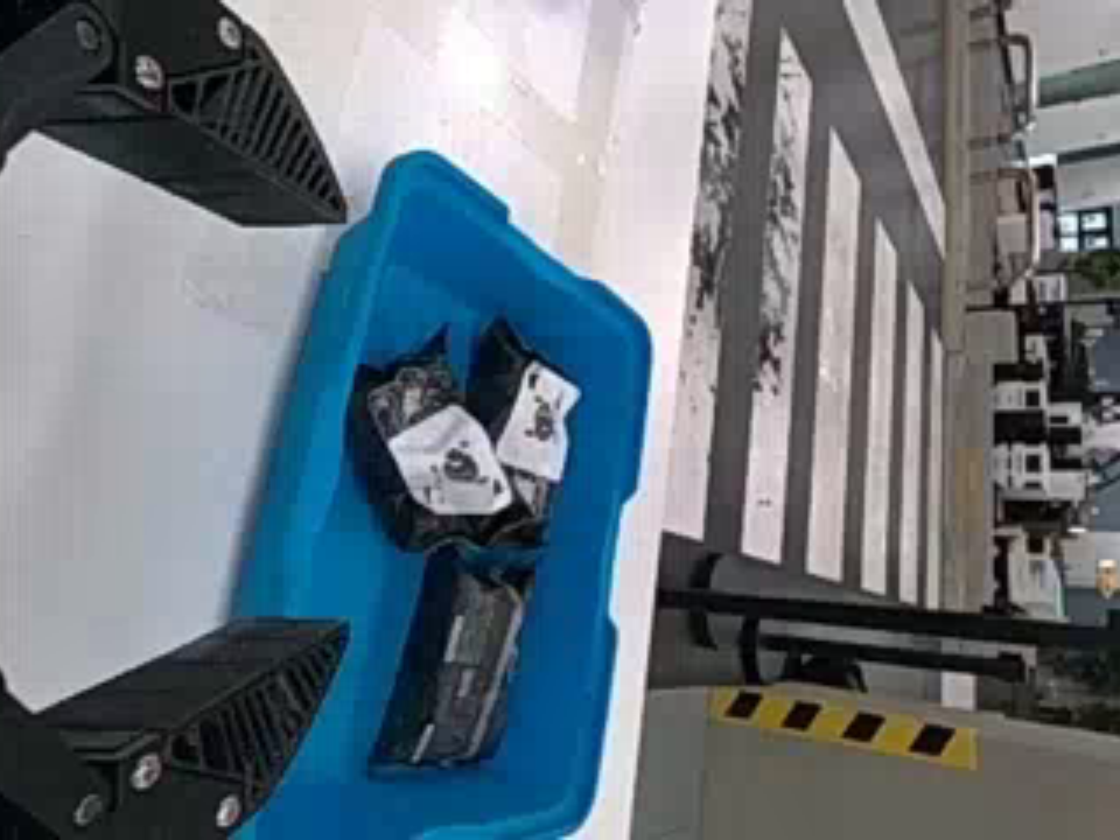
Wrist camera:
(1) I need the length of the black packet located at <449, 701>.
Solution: 108mm.
